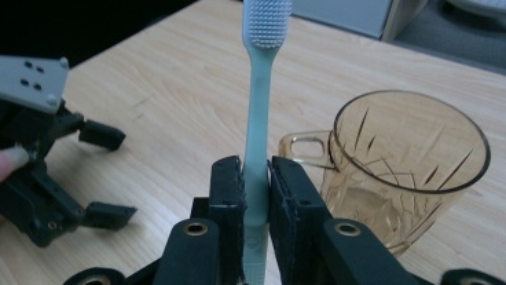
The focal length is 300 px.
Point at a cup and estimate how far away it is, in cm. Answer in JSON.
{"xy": [404, 156], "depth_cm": 19.5}
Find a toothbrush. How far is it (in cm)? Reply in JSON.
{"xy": [263, 41], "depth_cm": 9.4}
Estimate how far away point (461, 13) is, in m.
1.623
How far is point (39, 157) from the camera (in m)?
0.224
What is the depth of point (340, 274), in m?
0.061
